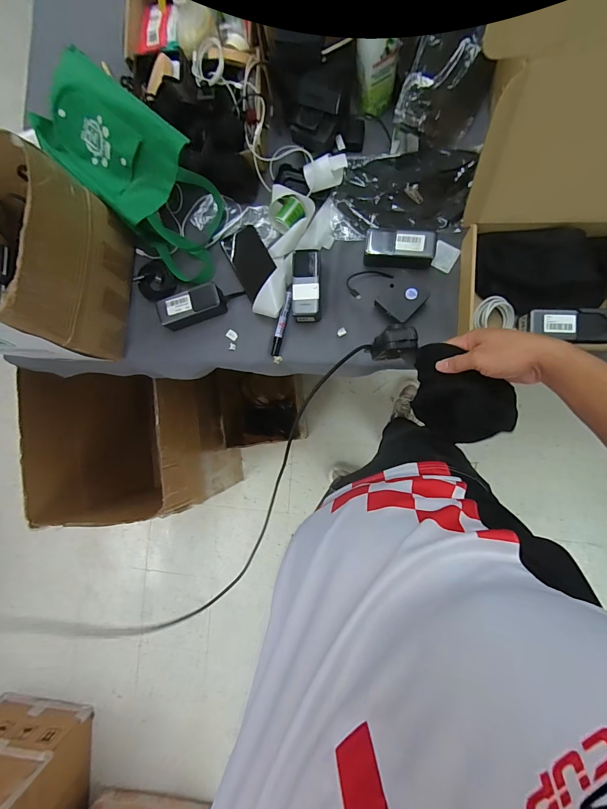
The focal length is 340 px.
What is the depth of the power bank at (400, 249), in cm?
65.6
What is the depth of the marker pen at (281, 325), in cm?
69.3
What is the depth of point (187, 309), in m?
0.674
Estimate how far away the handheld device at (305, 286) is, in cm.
66.6
